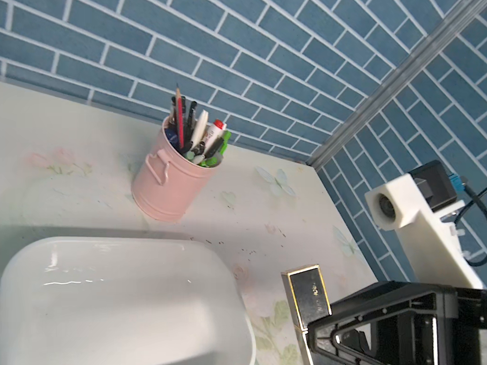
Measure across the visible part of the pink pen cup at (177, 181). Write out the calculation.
Physical span ~ 8.5 cm
Endpoints: (145, 157), (196, 195)
Apparent span = sqrt((196 - 145)**2 + (195 - 157)**2) = 64 px
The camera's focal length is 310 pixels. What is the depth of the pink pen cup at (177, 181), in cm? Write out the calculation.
Distance = focal length * physical span / apparent span = 310 * 8.5 / 64 = 41.2 cm
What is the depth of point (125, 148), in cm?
51.0
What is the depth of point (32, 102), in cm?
45.4
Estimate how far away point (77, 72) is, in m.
0.51
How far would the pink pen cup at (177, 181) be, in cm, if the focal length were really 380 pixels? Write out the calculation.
Distance = focal length * physical span / apparent span = 380 * 8.5 / 64 = 50.5 cm
